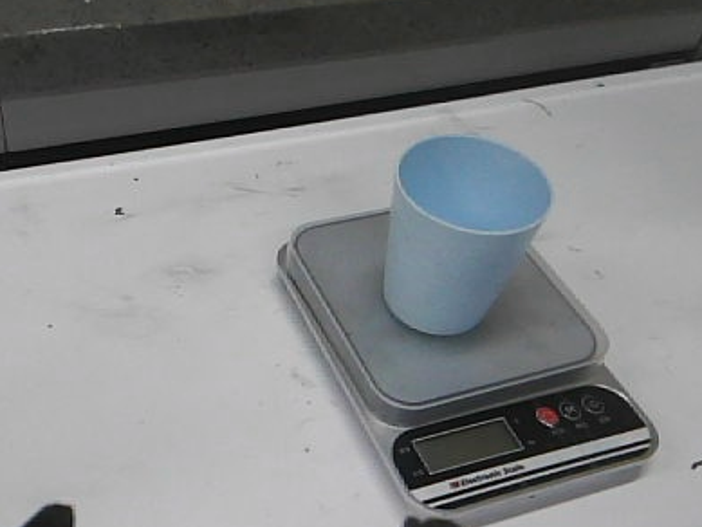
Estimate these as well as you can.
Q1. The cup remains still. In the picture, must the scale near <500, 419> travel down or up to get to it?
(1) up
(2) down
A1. (1) up

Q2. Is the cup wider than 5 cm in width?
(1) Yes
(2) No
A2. (1) Yes

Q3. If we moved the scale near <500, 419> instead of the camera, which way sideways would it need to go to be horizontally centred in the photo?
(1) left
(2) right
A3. (1) left

